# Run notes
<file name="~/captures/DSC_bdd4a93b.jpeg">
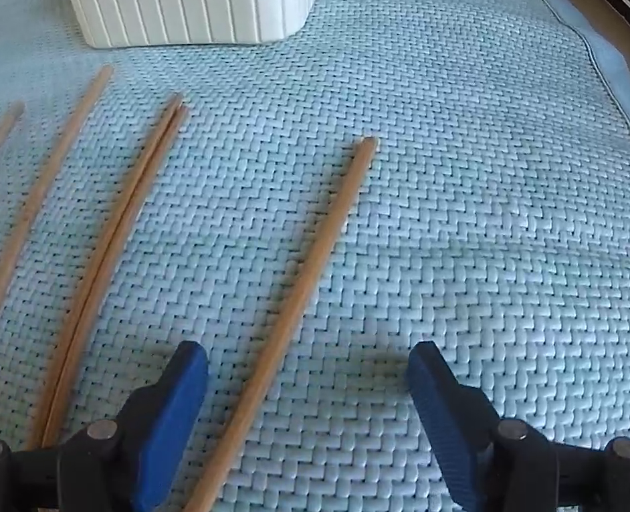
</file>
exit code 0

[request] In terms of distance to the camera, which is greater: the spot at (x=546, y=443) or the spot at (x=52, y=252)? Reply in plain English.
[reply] The spot at (x=52, y=252) is further away.
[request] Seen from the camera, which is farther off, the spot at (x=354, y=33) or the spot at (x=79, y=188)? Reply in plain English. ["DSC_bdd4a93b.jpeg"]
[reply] The spot at (x=354, y=33) is deeper.
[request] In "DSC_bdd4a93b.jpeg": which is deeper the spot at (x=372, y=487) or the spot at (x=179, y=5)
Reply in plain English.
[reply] The spot at (x=179, y=5).
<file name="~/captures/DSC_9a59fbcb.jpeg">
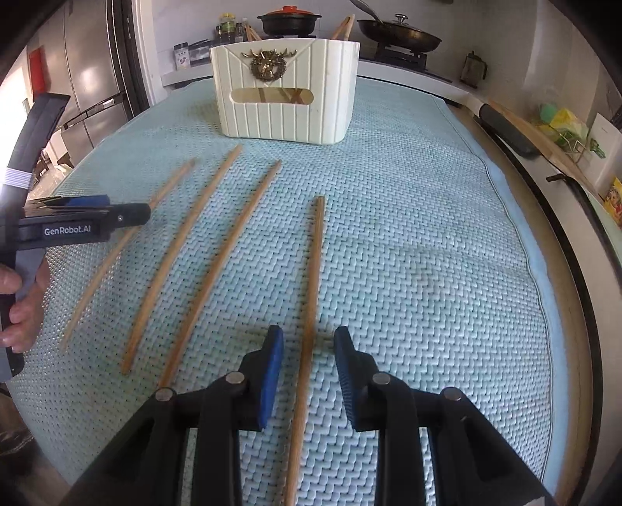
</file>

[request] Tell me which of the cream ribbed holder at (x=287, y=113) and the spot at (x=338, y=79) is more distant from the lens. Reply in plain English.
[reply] The cream ribbed holder at (x=287, y=113) sits farther back.
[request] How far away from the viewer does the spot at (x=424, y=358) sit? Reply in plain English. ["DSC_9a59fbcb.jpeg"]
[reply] Estimated at 11.9 centimeters.
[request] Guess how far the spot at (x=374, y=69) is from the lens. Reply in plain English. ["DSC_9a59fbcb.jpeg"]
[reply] Roughly 46.2 centimeters.
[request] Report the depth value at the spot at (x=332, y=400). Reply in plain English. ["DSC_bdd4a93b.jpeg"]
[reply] Looks like 11.7 centimeters.
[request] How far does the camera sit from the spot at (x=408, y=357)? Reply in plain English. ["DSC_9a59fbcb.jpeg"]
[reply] Looks like 12.0 centimeters.
